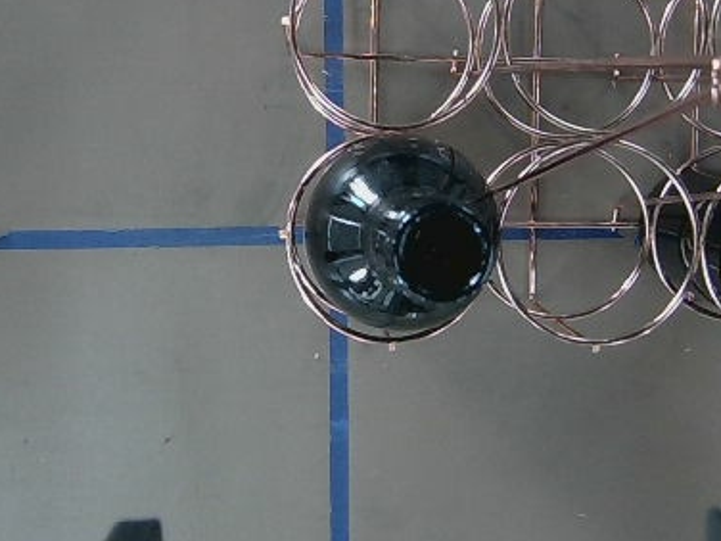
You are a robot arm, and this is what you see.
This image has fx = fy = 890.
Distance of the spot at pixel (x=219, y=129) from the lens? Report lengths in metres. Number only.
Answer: 0.464
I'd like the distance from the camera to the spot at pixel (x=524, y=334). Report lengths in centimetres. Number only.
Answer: 48.4
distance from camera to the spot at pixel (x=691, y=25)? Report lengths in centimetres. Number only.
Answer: 46.5
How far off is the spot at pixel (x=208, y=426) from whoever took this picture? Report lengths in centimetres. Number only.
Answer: 48.4
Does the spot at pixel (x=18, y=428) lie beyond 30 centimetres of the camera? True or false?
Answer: true
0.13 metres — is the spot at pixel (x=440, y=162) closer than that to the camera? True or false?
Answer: false
